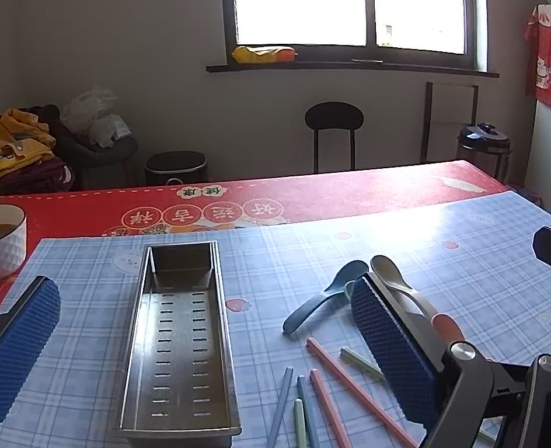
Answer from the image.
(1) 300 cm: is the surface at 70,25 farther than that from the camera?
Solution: no
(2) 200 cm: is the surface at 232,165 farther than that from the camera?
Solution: no
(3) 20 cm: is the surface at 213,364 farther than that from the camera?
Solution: yes
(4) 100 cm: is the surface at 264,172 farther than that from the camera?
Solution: yes
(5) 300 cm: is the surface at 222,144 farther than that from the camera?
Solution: no
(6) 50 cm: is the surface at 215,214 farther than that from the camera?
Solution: yes
